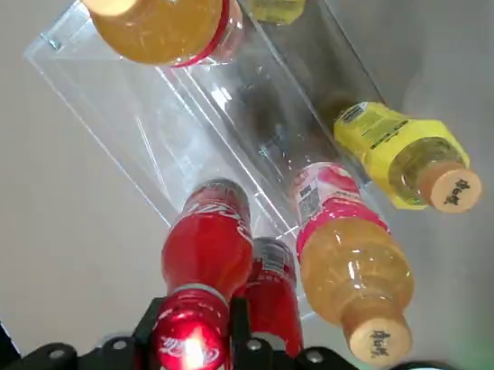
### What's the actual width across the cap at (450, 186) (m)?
About 0.033 meters, judging by the image.

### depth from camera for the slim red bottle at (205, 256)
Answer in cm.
16.2 centimeters or so.

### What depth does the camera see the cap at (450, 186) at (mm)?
The cap at (450, 186) sits about 208 millimeters away.

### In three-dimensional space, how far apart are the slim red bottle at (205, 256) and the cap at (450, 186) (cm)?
roughly 15.6 centimeters

